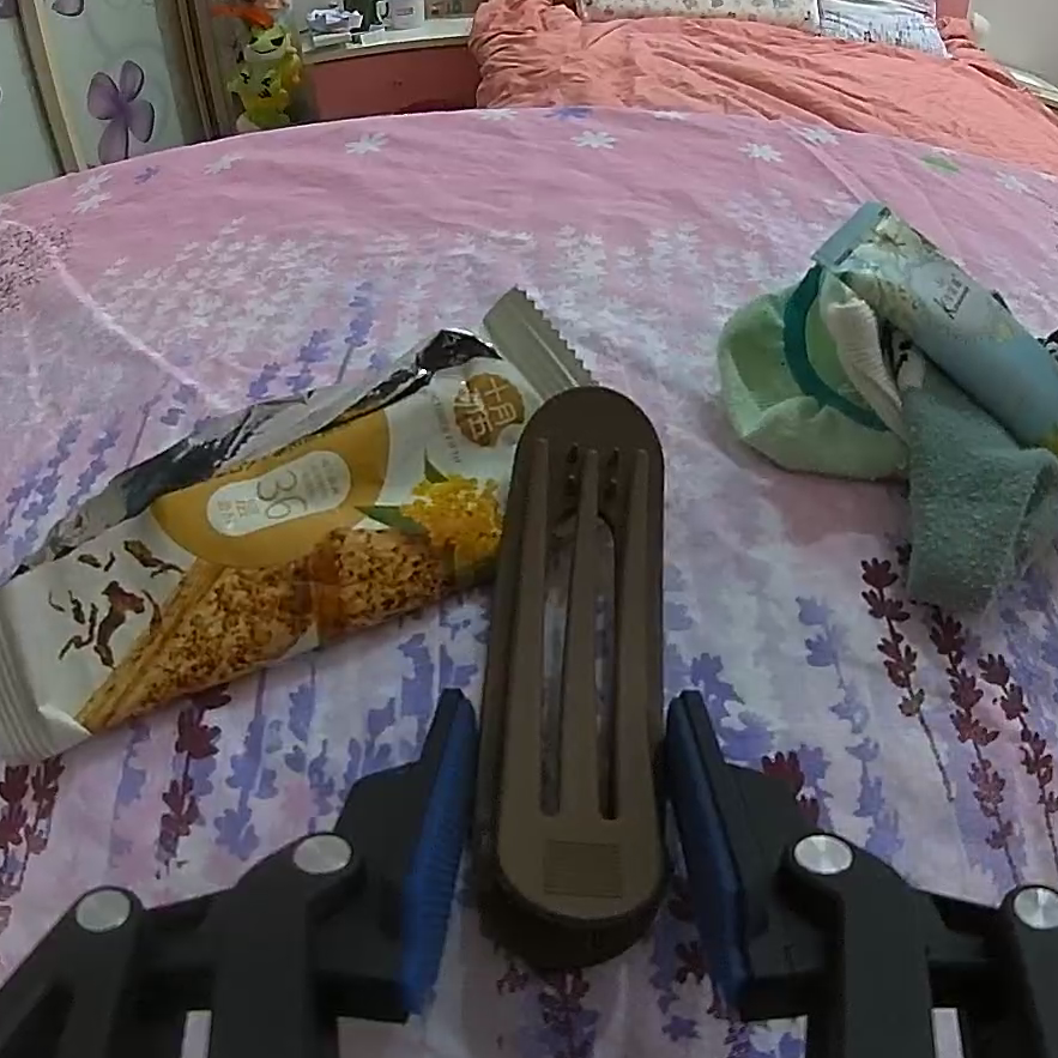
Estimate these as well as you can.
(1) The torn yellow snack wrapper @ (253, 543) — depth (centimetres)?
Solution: 12.6
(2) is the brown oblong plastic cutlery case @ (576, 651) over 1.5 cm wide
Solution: Yes
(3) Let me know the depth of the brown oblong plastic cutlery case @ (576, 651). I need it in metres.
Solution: 0.118
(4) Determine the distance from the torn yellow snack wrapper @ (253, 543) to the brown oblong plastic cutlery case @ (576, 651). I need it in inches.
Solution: 2.4
